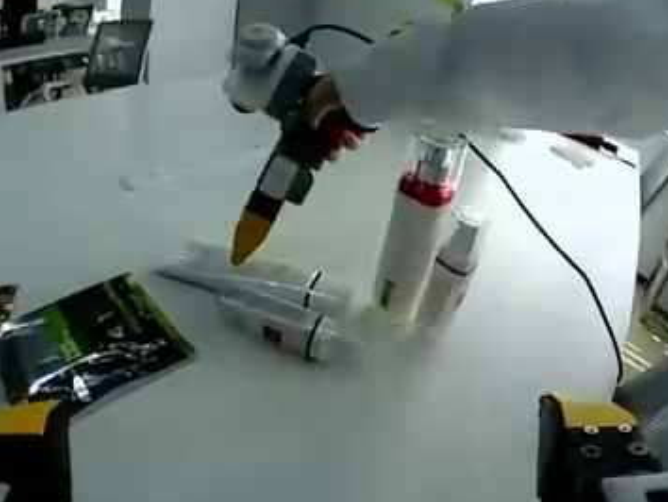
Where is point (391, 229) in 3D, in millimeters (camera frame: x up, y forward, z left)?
(17, 312, -45)

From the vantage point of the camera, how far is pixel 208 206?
465 millimetres

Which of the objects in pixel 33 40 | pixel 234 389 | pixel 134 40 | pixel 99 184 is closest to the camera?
pixel 234 389

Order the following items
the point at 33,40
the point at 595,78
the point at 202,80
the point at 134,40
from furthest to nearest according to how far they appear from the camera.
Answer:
the point at 33,40, the point at 134,40, the point at 202,80, the point at 595,78

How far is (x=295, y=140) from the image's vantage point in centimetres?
30.8

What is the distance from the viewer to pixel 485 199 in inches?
24.02

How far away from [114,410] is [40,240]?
0.804ft

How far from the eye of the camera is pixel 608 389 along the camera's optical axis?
0.300 m

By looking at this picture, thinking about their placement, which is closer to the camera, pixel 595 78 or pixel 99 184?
pixel 595 78

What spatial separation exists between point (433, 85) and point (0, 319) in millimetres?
407

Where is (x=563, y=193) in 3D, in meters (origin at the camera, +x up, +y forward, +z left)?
(0.108, 0.715, -0.472)

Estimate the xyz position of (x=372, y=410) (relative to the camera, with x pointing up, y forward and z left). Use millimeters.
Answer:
(-114, 270, -29)

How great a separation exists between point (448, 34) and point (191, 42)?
292.0 cm

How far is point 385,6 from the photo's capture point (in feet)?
8.260

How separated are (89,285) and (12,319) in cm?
8.4

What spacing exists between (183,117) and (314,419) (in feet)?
2.240

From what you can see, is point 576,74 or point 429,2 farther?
point 429,2

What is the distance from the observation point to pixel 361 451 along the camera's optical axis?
0.241m

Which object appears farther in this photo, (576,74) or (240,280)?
(240,280)

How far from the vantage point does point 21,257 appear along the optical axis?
0.324 meters

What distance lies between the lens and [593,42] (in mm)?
191

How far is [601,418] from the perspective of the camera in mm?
88

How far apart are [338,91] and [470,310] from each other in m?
0.241
